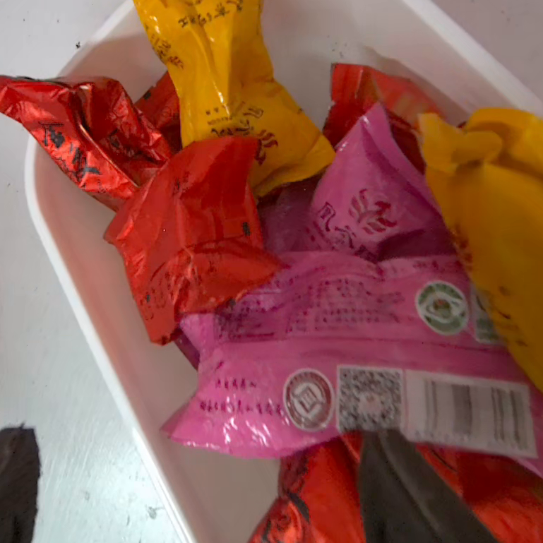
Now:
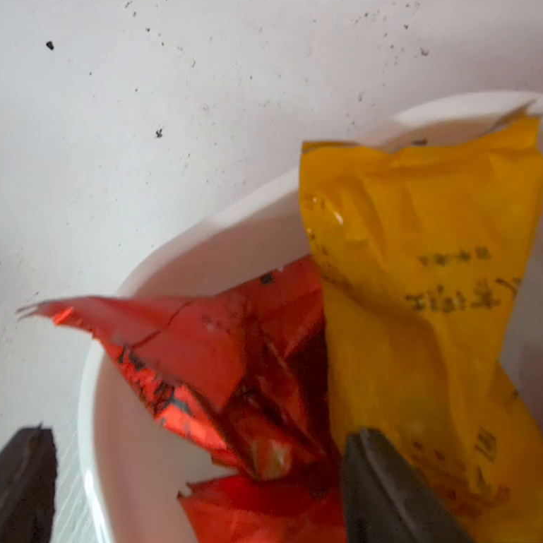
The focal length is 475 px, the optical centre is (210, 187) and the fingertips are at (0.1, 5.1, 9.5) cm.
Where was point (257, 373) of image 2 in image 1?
[137, 136]
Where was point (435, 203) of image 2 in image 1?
out of view
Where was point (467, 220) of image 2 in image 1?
out of view
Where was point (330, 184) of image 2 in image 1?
out of view
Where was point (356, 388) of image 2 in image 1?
[188, 118]
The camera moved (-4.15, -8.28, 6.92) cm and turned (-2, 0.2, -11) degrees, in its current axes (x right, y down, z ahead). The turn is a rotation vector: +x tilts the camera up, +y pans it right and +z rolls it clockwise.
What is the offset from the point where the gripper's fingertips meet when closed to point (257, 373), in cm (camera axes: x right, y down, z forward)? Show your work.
In image 1: (137, 136)
Lens distortion: small
Without the rotation = (137, 136) rotated by (2, -0.2, 11) degrees = (148, 106)
Shift in y = 106 − 373 = -267 px
Pixels from centre = 106 − 187 = -81 px
Depth = (focal length × move down − pixels from centre × move ahead) / shift = (475 × (-8.28) − (-81) × 6.92) / (-267) = (-3933 − (-560.52)) / (-267) = -3372.48 / (-267) = 12.6 cm
Right of the camera ≈ 1.2 cm
Down from the camera ≈ 4.6 cm
Offset = (right, down, depth) − fingertips = (1.2, 4.6, 12.6) − (0.1, 5.1, 9.5) = (1.1, -0.5, 3.1) cm
Between the fingers? no
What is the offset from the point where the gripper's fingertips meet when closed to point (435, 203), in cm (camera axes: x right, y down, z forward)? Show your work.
In image 1: out of view, so can't triangulate
Depth by eye ≈ 10.4 cm
Right of the camera = (x − centre x) × depth / focal length = (435 − 210) × 10.4 / 475 = 4.9 cm
Down from the camera = (y − centre y) × depth / focal length = (203 − 187) × 10.4 / 475 = 0.4 cm
Offset = (right, down, depth) − fingertips = (4.9, 0.4, 10.4) − (0.1, 5.1, 9.5) = (4.8, -4.7, 0.9) cm
Between the fingers? no
